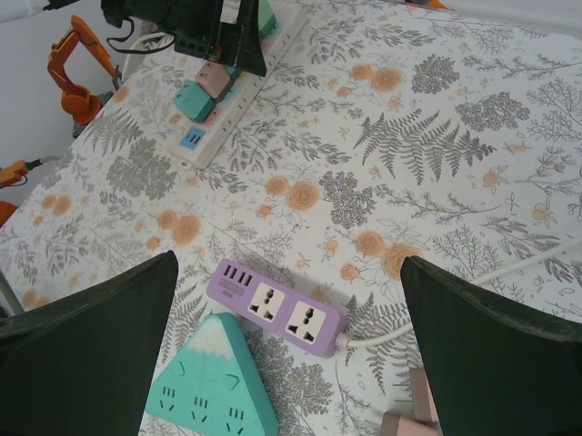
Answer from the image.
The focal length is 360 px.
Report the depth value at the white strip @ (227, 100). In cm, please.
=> 52.8cm.
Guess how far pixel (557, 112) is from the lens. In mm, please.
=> 381mm.
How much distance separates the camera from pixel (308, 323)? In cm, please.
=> 35.7cm.
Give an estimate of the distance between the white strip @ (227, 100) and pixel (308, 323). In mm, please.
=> 346mm.
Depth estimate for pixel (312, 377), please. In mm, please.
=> 364mm.
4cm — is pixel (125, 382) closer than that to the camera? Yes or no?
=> No.
